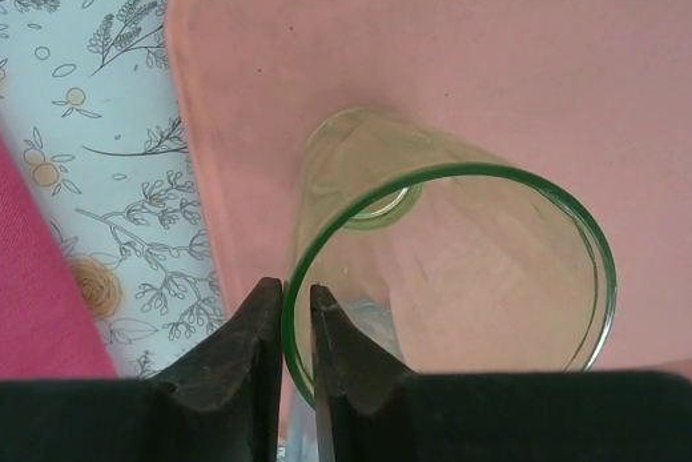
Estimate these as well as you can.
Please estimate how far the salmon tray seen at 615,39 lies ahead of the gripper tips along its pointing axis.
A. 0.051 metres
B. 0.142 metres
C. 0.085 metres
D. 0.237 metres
B.

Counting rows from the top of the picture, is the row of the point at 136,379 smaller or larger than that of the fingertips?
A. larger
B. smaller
A.

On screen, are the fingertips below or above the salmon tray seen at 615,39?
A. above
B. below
B.

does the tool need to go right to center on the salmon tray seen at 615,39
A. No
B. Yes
B.

